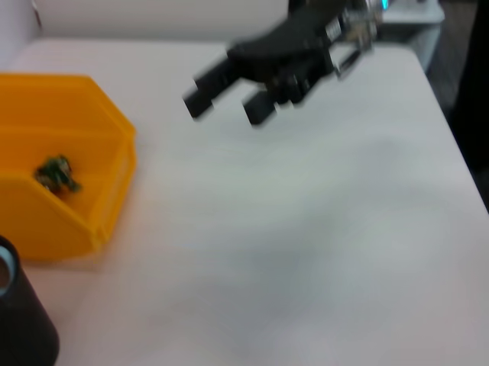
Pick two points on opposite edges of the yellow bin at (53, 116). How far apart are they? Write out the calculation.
Actual span: about 16.2 cm
Edges: (68, 76), (68, 257)
Apparent span = 257 - 76 = 181 px
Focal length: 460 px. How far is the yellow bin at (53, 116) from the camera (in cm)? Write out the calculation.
Distance from the camera = focal length * actual span / apparent span = 460 * 16.2 / 181 = 41.2 cm
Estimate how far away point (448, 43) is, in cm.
197.2
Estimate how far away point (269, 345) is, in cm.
36.0
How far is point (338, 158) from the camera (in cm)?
51.7
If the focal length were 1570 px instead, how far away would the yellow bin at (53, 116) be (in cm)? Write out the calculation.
Distance from the camera = focal length * actual span / apparent span = 1570 * 16.2 / 181 = 140.5 cm
